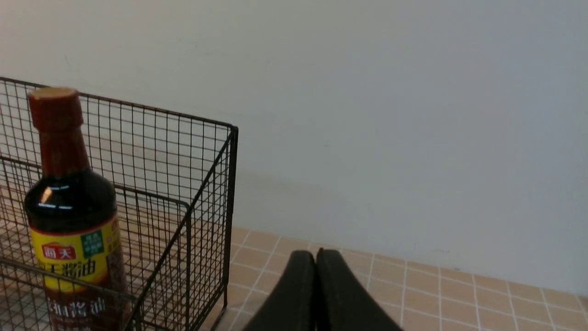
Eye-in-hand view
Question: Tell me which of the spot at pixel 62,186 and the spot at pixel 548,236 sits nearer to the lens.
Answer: The spot at pixel 62,186, it seems.

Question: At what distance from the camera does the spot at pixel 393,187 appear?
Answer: About 60 centimetres.

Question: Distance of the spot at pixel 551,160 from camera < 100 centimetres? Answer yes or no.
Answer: yes

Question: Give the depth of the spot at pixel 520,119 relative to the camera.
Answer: Somewhere near 52 centimetres.

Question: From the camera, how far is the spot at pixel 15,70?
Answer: Its depth is about 64 centimetres.

